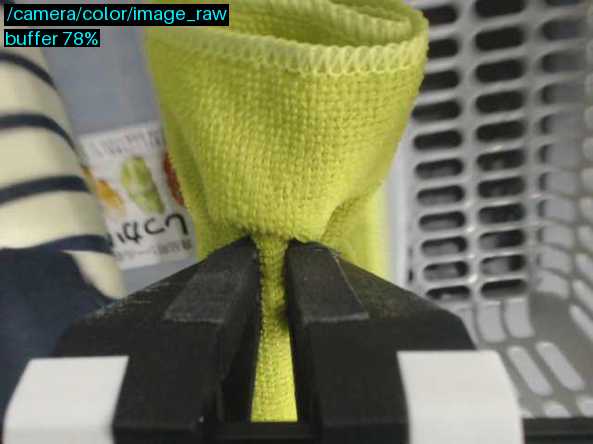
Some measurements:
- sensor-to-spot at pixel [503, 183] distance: 10 in
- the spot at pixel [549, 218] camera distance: 10 in
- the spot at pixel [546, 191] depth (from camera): 10 in
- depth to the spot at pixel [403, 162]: 9 in
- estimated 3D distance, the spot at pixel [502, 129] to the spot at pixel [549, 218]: 2 in
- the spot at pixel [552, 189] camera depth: 10 in
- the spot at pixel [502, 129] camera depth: 9 in
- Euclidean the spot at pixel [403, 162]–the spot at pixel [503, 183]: 2 in
